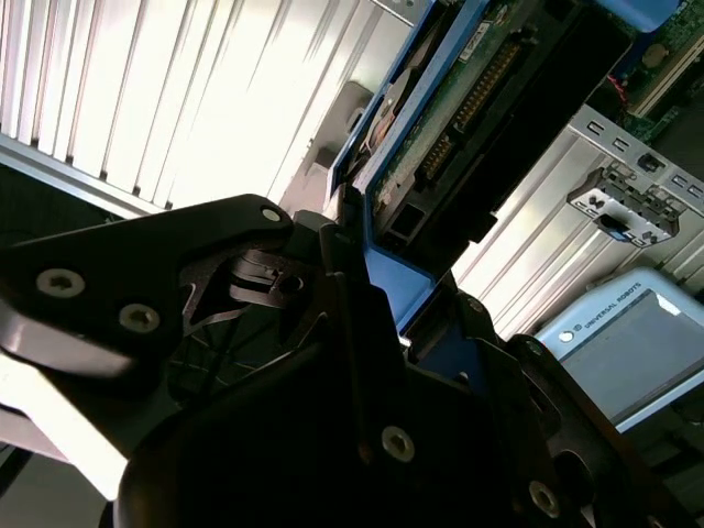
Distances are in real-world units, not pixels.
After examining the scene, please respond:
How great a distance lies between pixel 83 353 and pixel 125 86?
0.477 m

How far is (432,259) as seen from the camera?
0.451ft

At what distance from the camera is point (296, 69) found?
0.435 m

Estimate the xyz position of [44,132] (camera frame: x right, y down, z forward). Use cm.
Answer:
(-34.2, -14.4, 48.0)

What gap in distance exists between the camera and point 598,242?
0.518 meters

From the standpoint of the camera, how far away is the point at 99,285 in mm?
70

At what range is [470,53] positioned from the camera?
0.430ft

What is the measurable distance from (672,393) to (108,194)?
0.796 meters

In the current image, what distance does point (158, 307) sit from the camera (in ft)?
0.236

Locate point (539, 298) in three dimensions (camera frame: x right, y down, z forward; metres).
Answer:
(0.246, 0.048, 0.564)

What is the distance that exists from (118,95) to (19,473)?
1.050 m

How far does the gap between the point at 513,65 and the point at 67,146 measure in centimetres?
52.8

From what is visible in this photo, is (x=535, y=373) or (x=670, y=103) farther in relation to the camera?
(x=670, y=103)

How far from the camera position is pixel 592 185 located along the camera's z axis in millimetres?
344

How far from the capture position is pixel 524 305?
571mm

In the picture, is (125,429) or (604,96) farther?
(604,96)

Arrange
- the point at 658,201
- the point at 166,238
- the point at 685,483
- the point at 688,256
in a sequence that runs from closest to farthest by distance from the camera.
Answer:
the point at 166,238 → the point at 658,201 → the point at 688,256 → the point at 685,483

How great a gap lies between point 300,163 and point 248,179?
65 millimetres

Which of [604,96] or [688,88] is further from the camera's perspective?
[688,88]

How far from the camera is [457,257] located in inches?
5.41

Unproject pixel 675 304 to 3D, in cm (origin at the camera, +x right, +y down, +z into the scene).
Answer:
(38.8, 5.1, 51.3)

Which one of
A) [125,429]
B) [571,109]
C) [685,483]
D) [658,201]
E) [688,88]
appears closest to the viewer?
[125,429]

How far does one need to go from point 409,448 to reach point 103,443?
1.78 inches
